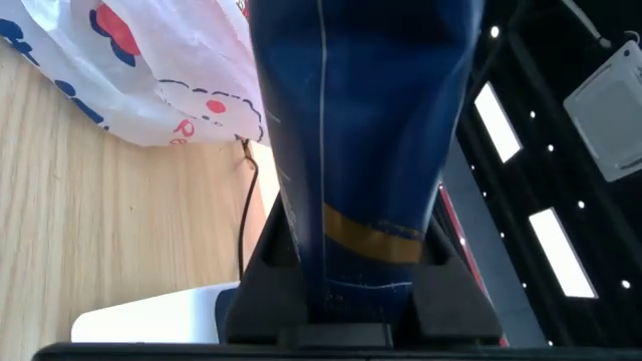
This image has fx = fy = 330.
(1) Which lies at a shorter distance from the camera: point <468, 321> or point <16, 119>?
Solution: point <468, 321>
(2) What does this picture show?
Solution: A gripper's wrist camera sees a shiny dark blue item with a gold band up close, with a wooden surface, a white plastic bag with red and blue prints, and a dark ceiling with bright lights around it.
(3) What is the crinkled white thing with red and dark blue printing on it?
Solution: A plastic bag
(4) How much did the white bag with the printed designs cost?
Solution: The photo doesn't show what the bag cost.
